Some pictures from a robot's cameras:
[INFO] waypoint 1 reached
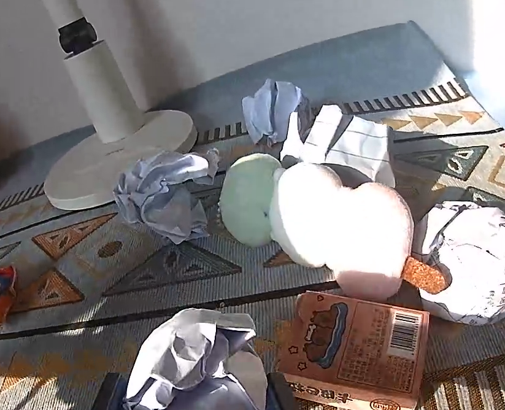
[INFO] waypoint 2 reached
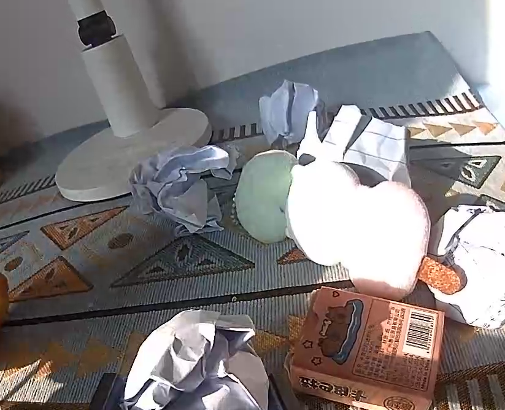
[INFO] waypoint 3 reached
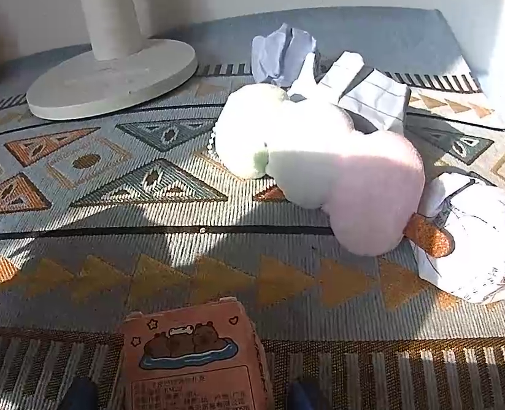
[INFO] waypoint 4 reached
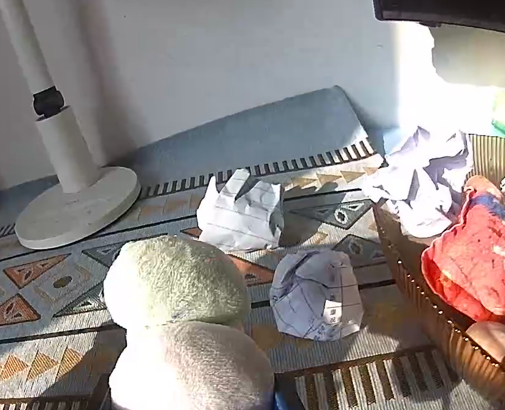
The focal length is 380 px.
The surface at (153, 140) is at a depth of 48.1cm.
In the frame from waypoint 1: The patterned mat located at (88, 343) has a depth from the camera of 18.0cm.
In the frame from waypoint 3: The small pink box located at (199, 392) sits 9.7cm from the camera.
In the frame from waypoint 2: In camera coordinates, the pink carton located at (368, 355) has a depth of 12.5cm.
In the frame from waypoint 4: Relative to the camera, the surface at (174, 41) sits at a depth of 42.3cm.
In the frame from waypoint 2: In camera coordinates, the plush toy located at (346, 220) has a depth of 16.4cm.
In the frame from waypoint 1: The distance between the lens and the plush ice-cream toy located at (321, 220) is 16.8cm.
